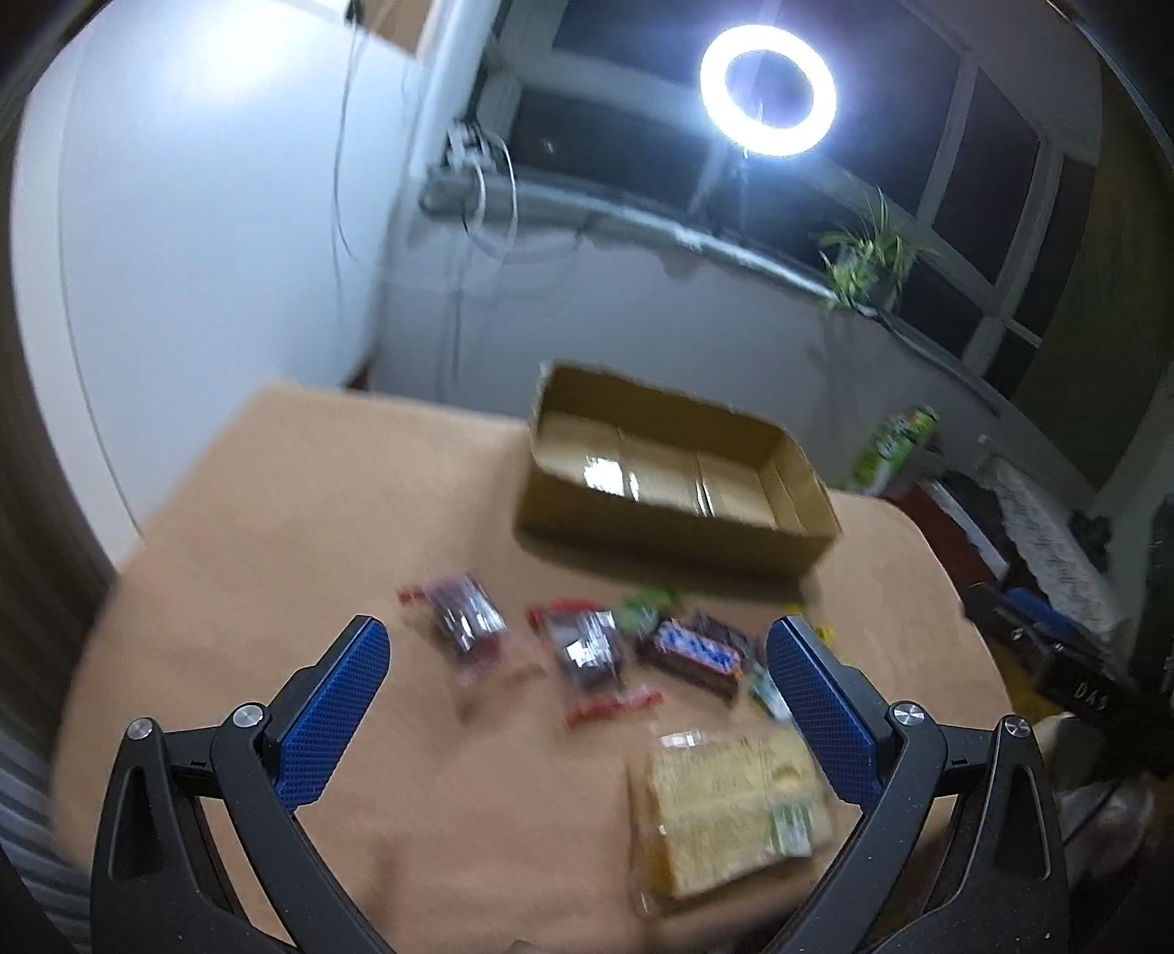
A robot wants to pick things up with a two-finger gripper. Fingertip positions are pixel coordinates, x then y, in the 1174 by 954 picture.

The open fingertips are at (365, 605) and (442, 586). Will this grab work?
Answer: No

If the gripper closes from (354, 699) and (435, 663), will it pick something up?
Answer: No

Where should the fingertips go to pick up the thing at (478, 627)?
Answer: [[427, 644], [504, 616]]

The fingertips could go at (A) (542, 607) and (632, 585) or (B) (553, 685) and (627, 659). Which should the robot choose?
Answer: B

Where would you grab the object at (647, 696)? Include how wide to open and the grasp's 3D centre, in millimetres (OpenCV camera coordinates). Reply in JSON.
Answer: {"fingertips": [[534, 662], [626, 649]], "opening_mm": 59, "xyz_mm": [3, 100, 252]}

